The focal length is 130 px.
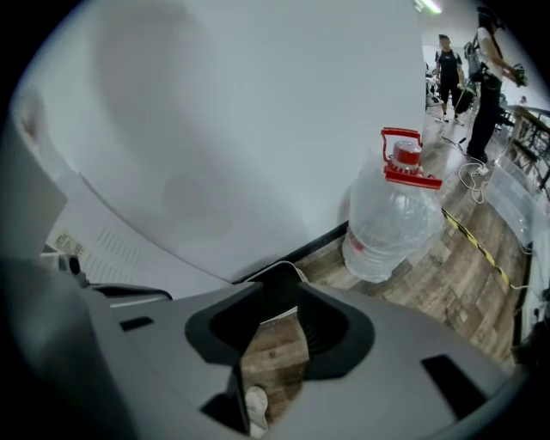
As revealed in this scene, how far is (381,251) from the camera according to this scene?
0.310m

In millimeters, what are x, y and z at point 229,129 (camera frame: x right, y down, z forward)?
(-100, -181, 221)

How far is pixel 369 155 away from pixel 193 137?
20.47 inches

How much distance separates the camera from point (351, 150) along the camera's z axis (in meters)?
0.345

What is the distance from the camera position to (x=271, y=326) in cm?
51.7

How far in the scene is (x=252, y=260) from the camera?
1.764 ft

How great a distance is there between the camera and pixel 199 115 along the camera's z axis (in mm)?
183

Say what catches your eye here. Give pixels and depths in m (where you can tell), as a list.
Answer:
- container (391,223): 0.255 m
- shoe (256,406)

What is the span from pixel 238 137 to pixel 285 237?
383mm

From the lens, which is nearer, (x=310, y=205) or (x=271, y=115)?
(x=271, y=115)

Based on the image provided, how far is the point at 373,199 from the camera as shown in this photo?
281 millimetres

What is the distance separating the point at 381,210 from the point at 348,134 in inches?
9.14

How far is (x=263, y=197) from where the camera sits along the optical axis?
1.169ft

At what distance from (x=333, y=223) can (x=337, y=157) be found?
30.6cm

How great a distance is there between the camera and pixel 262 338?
49.8 cm

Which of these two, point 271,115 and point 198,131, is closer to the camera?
point 198,131

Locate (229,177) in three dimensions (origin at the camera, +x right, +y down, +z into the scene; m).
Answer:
(-0.117, -0.099, 0.287)

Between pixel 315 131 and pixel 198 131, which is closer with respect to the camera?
pixel 198 131
